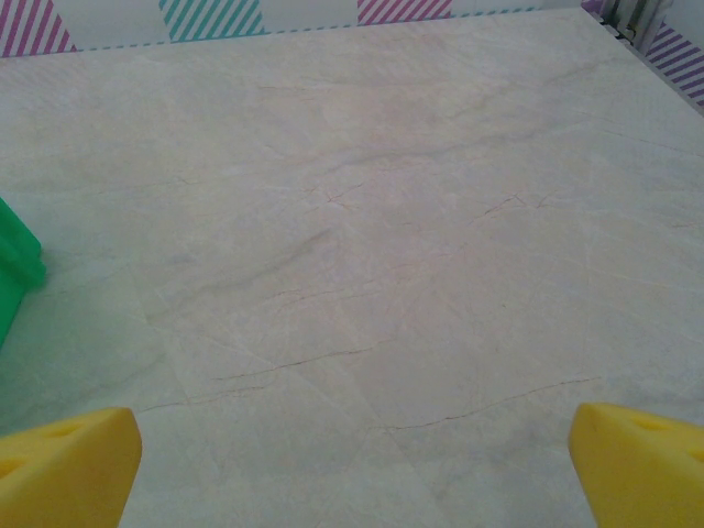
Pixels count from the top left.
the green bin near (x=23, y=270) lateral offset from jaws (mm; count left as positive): +147
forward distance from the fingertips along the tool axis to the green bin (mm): 103
